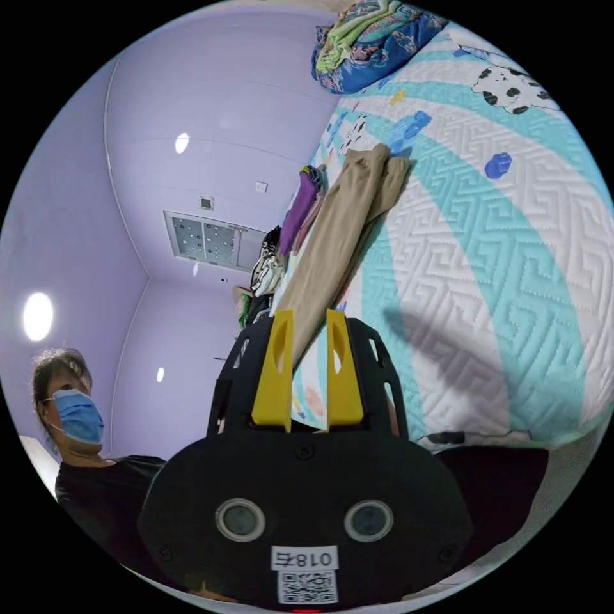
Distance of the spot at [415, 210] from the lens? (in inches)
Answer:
It's about 7 in away.
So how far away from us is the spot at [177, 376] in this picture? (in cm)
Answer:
It's 243 cm away.
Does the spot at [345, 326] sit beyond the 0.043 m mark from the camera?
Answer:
yep
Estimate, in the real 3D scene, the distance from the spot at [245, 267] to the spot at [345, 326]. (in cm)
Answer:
It's about 273 cm.
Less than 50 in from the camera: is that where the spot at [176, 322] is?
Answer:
nope
